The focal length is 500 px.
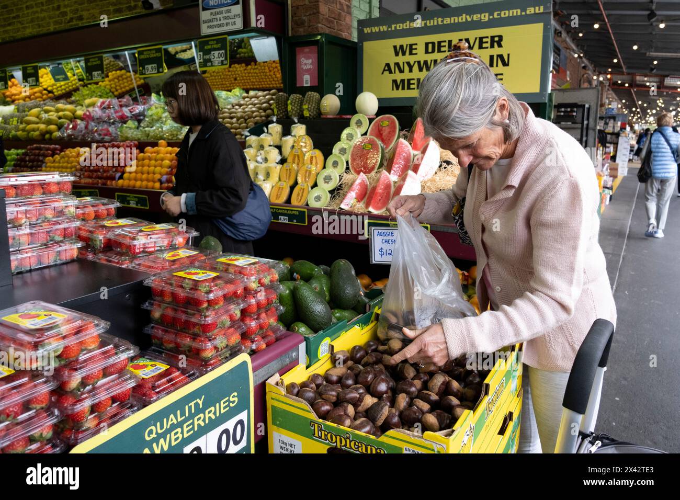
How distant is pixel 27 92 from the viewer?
7648 mm

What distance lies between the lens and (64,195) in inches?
73.1

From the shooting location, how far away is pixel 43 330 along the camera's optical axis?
1132 mm

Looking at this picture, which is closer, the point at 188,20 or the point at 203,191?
the point at 203,191

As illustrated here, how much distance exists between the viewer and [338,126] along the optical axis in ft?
14.8

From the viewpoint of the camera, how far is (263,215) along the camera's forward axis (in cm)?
304

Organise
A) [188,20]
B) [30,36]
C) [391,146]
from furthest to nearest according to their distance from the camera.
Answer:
1. [30,36]
2. [188,20]
3. [391,146]

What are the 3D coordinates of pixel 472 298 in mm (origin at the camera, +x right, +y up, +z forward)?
(805, -297, 3043)

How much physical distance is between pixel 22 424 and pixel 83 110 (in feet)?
21.8

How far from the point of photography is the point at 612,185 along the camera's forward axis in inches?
525

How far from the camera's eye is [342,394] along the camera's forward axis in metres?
1.56

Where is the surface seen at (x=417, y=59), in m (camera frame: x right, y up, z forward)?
(0.71, 1.75, 4.60)

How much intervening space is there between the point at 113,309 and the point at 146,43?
484cm

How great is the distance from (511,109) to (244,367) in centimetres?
103

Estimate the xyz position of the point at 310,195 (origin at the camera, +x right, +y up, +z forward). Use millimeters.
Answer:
(-235, 435, 3986)

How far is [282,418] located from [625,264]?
626 centimetres

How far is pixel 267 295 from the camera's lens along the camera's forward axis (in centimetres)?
167

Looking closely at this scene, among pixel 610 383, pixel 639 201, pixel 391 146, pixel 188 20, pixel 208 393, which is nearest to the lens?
pixel 208 393

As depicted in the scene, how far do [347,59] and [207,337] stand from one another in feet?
14.8

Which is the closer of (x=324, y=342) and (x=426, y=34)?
(x=324, y=342)

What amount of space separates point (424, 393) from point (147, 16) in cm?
535

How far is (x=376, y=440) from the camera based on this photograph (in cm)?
130
